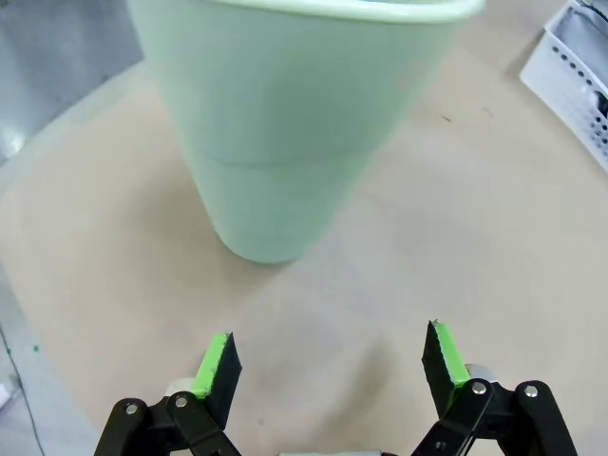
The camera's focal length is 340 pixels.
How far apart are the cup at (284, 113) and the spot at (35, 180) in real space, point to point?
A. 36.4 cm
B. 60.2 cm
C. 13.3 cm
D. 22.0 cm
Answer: D
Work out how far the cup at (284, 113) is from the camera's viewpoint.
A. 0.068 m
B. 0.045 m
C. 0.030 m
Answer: A
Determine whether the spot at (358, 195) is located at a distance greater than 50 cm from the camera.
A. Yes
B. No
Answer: B
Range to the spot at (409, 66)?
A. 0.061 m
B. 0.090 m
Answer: A
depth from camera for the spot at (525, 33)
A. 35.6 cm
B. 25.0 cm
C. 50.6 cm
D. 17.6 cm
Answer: A
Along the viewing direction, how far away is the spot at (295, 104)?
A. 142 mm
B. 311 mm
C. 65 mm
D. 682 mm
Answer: C
